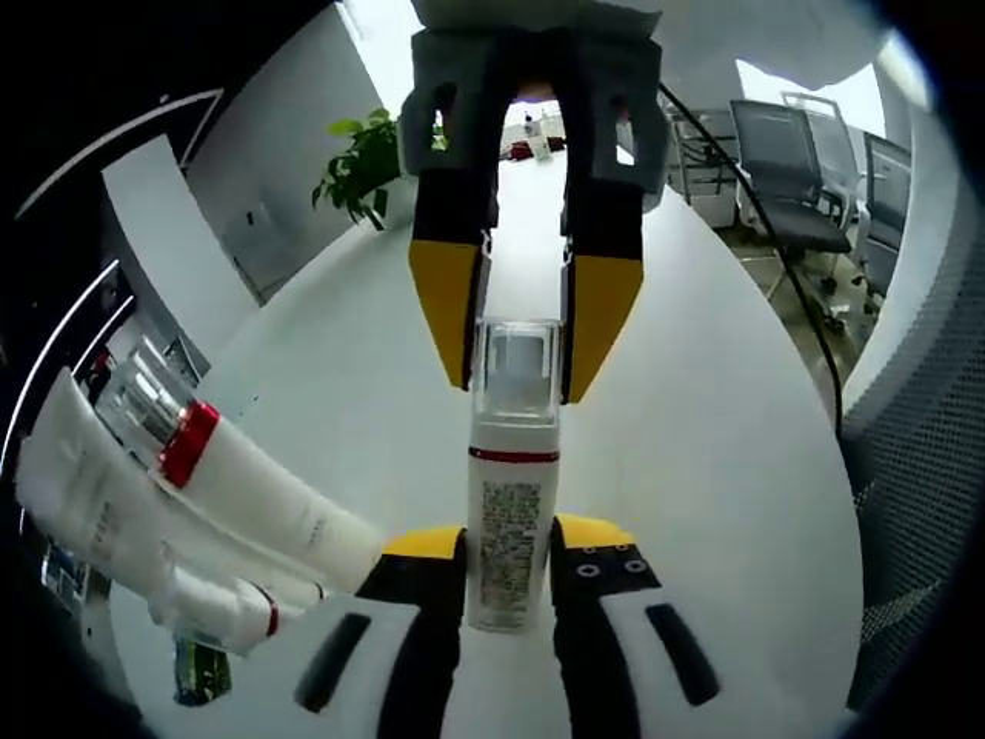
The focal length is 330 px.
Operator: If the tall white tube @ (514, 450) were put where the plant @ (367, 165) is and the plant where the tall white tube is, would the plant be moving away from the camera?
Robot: no
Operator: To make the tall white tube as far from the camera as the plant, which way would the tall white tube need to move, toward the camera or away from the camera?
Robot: away from the camera
